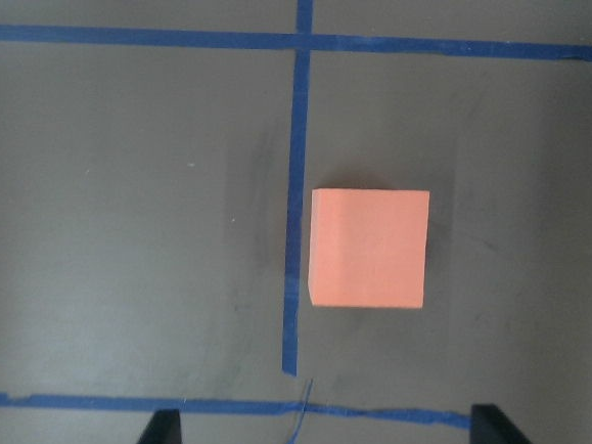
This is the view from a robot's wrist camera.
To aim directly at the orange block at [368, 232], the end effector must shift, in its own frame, up.
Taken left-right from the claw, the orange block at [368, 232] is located 0.03 metres to the right.
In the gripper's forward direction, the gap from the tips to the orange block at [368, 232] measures 0.09 metres.
